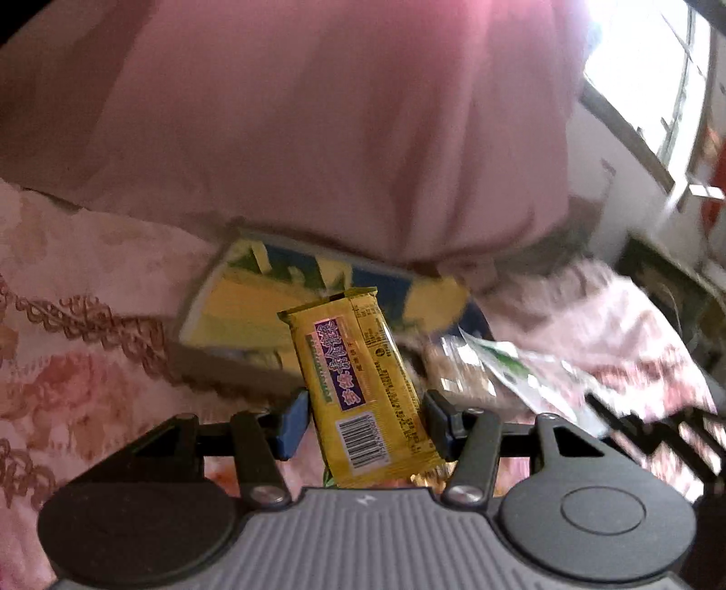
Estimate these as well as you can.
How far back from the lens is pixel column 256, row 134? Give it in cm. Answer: 49.6 centimetres
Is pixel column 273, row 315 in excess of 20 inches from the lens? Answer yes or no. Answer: No
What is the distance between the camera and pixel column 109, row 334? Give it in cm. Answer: 24.5 centimetres
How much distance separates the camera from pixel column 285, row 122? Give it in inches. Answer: 19.5 inches
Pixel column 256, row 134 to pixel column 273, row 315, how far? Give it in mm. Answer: 348 millimetres
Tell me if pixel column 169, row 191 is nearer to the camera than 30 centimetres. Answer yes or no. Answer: No
